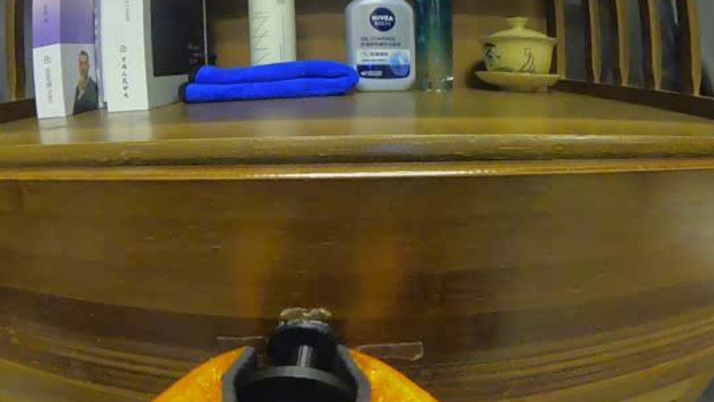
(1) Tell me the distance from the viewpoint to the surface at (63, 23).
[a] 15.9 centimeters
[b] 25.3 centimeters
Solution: b
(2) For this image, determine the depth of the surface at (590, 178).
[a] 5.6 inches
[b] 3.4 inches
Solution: a
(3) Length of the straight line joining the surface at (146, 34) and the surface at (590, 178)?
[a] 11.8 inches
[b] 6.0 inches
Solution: a
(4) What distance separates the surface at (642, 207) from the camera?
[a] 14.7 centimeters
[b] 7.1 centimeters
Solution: a
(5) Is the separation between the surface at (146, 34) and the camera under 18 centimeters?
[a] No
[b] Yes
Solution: a
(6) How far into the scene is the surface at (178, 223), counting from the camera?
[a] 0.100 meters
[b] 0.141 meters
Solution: b
